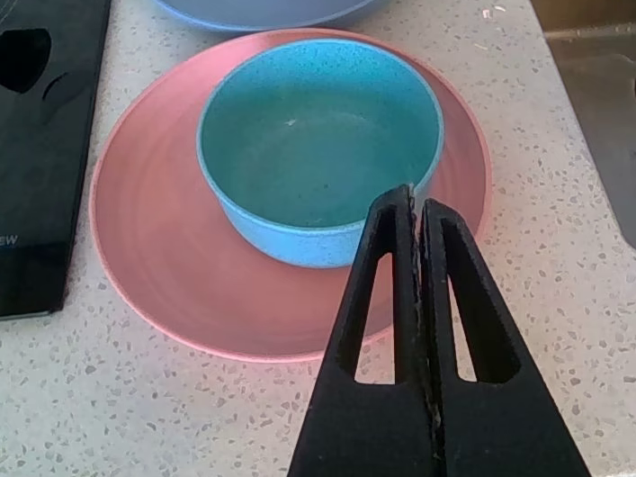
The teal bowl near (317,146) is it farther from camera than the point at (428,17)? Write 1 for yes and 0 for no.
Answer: 0
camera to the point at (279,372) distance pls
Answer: 27.5 centimetres
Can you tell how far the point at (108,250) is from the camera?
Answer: 27.4 centimetres
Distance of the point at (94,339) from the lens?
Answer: 29.0 centimetres
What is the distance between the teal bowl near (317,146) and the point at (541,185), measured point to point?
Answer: 12.3 centimetres
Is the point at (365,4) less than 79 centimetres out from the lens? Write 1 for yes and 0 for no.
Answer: 1
